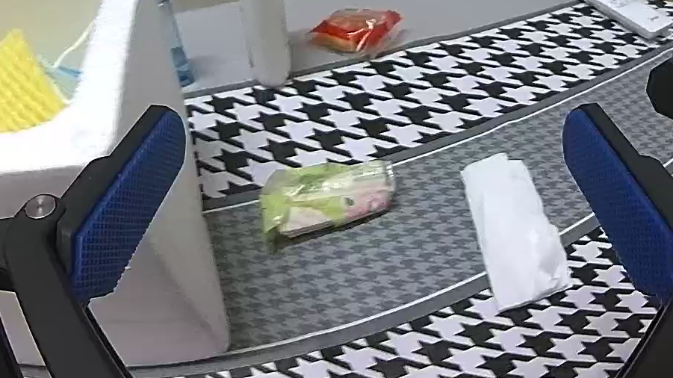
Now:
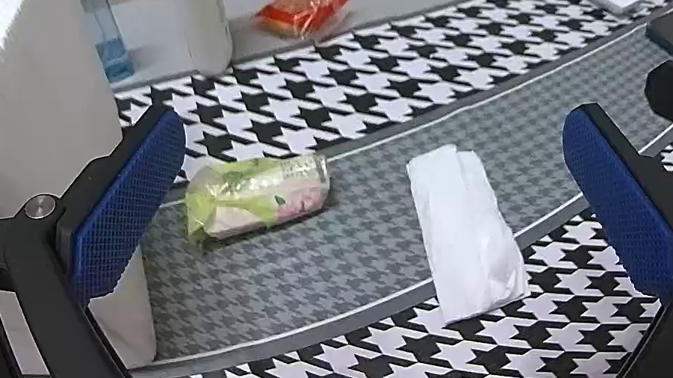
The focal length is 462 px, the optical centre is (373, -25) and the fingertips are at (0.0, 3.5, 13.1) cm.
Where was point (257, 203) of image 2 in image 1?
[329, 204]
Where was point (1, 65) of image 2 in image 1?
[127, 75]
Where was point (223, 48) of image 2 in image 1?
[284, 61]
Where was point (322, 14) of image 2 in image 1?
[377, 32]
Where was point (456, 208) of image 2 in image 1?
[507, 210]
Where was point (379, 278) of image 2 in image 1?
[439, 271]
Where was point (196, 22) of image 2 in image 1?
[261, 36]
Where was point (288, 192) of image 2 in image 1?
[357, 194]
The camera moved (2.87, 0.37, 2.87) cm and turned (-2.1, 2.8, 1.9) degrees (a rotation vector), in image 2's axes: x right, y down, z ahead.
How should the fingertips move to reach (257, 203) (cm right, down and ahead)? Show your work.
Same point in image 1: (329, 204)
Lens distortion: too large to triangulate
Estimated depth ≈ 22.2 cm
Right of the camera ≈ -6.2 cm
Down from the camera ≈ 12.3 cm
From the fingertips = (right, down, depth) − fingertips = (-6.2, 12.3, 22.2) − (0.0, 3.5, 13.1) = (-6.2, 8.8, 9.1) cm
Is that point where the fingertips would close? no
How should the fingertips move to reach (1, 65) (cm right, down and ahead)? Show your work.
Same point in image 1: (127, 75)
Lens distortion: too large to triangulate
Estimated depth ≈ 11.4 cm
Right of the camera ≈ -12.3 cm
Down from the camera ≈ 3.0 cm
From the fingertips = (right, down, depth) − fingertips = (-12.3, 3.0, 11.4) − (0.0, 3.5, 13.1) = (-12.3, -0.5, -1.7) cm
Is that point where the fingertips would close? no
